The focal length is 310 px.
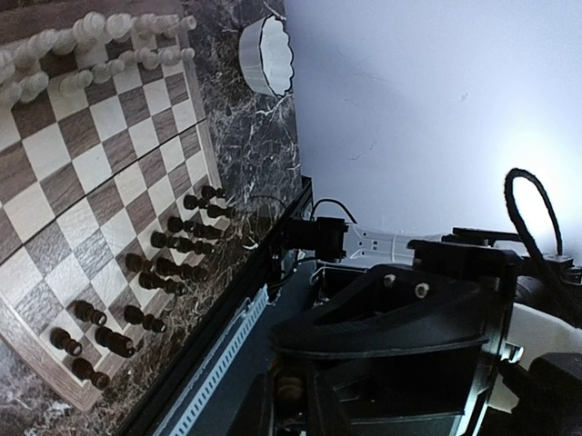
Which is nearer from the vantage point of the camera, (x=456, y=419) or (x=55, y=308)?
(x=456, y=419)

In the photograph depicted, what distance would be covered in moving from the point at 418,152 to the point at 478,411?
68.6 cm

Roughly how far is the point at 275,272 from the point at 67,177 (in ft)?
1.58

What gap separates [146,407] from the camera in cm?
29.1

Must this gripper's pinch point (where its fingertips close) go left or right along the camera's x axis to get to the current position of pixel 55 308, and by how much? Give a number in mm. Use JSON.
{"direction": "left", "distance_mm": 163}

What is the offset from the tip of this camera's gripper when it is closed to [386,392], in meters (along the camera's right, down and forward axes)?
(0.044, 0.024, 0.028)

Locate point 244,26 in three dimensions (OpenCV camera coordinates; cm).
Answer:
(-6.2, -30.6, 43.1)

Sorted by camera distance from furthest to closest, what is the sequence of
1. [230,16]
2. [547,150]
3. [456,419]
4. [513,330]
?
1. [547,150]
2. [230,16]
3. [513,330]
4. [456,419]

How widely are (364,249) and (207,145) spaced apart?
0.35m

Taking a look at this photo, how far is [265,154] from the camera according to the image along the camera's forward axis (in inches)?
21.71

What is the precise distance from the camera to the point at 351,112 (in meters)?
0.71

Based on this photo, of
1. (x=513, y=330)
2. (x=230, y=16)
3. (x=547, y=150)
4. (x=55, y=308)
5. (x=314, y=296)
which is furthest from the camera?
(x=314, y=296)

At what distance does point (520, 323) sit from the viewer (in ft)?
0.42

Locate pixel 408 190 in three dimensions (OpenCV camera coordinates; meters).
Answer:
(0.322, -0.074, 0.755)

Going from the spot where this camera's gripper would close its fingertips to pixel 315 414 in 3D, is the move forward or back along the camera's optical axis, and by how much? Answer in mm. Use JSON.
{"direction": "back", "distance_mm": 27}

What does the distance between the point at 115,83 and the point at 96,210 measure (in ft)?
0.34

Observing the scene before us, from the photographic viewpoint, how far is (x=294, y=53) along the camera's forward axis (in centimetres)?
68.4

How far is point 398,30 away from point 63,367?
0.79 meters

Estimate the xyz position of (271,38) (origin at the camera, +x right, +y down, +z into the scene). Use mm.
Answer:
(-20, -309, 474)

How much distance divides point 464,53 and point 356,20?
25.7 centimetres

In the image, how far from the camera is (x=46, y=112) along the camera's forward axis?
0.515 ft

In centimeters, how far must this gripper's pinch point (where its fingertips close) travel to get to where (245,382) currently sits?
51.3

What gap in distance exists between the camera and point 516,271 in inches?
4.29

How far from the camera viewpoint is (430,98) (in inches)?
24.78

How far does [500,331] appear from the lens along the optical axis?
0.11m

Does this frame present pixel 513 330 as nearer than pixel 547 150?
Yes

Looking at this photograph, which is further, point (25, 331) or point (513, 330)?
point (25, 331)
